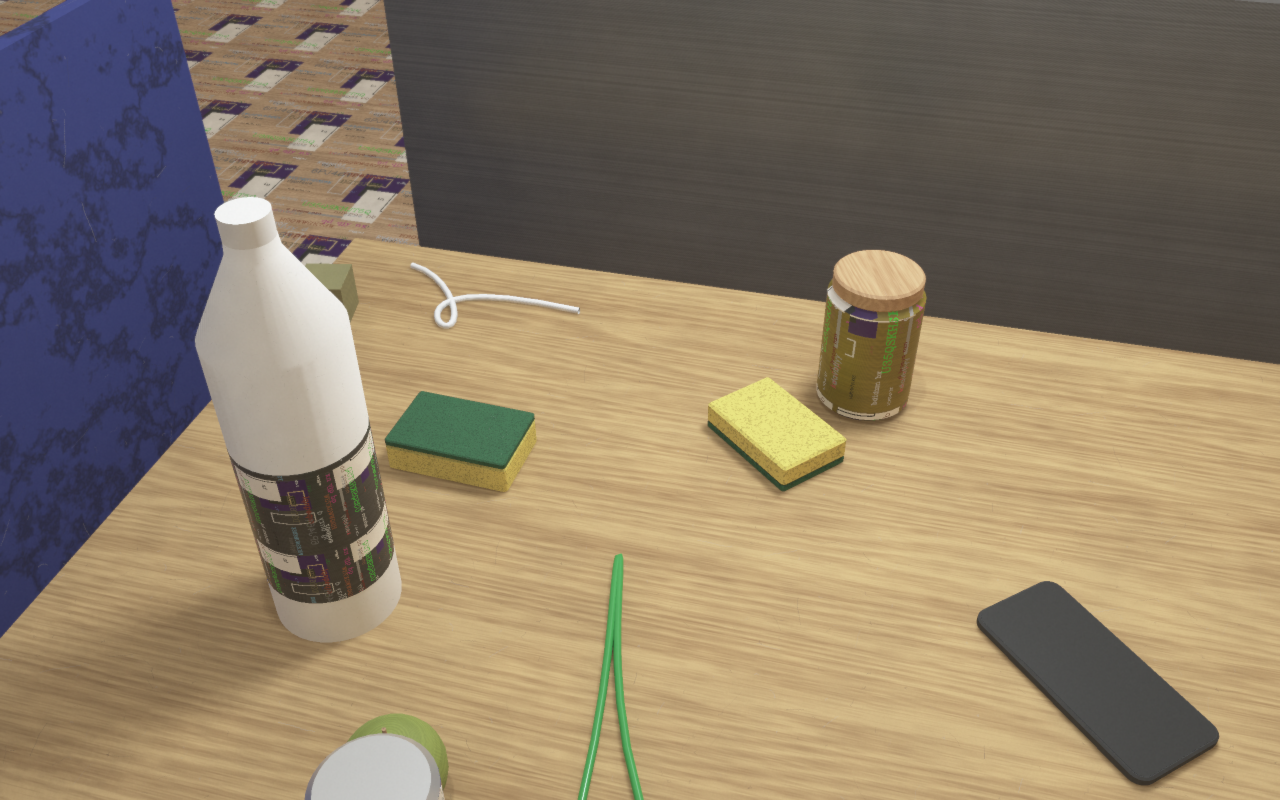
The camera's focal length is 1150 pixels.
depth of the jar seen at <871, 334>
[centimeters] 90.7 centimeters
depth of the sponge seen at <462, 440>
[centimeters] 90.5 centimeters
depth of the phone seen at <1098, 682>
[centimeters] 74.7 centimeters
